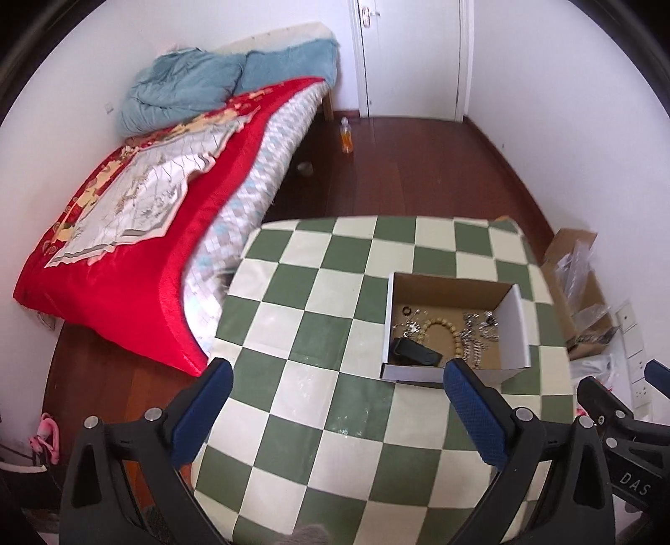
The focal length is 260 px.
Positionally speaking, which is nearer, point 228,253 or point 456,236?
point 456,236

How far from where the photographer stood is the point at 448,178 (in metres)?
1.285

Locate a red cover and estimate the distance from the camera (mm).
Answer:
(138,268), 406 mm

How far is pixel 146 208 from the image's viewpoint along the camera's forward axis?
0.566 m

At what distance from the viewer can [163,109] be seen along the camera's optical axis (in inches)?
45.31

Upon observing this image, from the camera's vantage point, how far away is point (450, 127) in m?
1.728

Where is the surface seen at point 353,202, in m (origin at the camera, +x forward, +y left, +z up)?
(1.212, -0.081, 0.397)

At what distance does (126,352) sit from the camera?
0.845 meters

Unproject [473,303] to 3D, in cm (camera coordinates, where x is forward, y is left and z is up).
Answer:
(34.0, -20.0, -2.8)

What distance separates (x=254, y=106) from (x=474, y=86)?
1.748 metres

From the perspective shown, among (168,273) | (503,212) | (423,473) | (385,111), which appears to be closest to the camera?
(423,473)

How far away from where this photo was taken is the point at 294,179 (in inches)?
54.86

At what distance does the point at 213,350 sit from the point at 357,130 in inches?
75.64

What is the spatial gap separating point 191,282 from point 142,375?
0.760m

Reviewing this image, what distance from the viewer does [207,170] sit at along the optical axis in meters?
0.613

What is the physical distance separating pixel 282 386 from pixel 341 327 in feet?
0.391

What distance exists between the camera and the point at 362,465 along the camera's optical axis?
9.99 inches

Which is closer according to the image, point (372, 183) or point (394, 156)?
point (372, 183)
